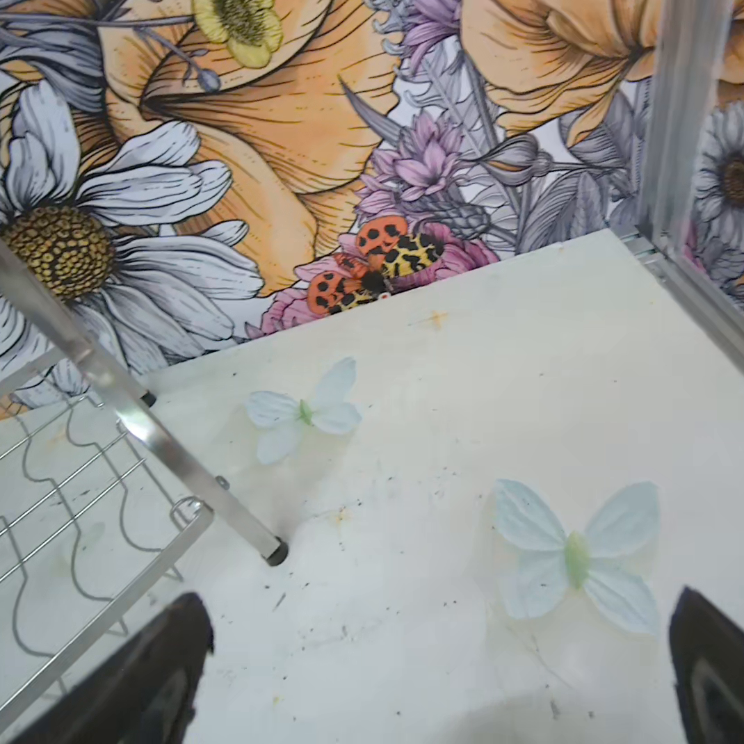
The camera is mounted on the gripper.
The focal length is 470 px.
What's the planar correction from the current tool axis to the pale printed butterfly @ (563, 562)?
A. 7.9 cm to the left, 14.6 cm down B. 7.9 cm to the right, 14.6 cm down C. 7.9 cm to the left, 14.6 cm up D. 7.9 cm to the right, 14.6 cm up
B
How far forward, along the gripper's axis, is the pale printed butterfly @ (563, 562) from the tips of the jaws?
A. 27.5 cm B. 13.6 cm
B
